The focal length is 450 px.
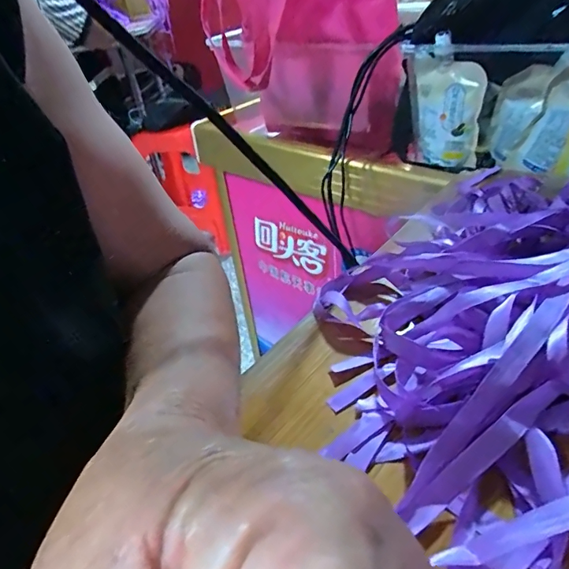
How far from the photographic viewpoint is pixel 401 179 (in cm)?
51.6

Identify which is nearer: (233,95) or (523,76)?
(523,76)

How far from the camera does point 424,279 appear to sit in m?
0.28

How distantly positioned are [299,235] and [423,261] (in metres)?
0.43

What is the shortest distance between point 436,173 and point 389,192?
5.7 centimetres

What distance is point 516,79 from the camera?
0.43 m

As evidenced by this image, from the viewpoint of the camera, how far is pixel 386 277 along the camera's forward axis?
0.31 meters

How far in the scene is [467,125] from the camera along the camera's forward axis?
0.47 meters

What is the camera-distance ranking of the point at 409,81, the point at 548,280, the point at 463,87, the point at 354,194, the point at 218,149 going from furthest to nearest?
the point at 218,149 > the point at 354,194 > the point at 409,81 > the point at 463,87 > the point at 548,280

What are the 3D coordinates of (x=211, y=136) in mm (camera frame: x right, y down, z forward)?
(-121, -246, 747)

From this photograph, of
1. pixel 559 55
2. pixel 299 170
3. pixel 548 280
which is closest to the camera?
pixel 548 280

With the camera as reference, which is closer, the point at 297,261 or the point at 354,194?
the point at 354,194

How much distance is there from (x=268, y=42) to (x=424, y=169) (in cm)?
22.0

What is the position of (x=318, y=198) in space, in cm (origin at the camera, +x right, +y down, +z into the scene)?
(4.9, -12.4, 64.5)

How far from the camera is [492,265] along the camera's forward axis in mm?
258

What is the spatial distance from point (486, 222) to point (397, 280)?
0.07 meters

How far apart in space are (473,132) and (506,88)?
5.2cm

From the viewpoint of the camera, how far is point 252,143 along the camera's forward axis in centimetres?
68.9

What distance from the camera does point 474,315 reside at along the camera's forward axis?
0.747 ft

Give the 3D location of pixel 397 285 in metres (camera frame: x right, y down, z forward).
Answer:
(0.074, 0.001, 0.295)

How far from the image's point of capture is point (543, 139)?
0.45 metres

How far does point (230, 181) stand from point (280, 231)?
12.4 centimetres
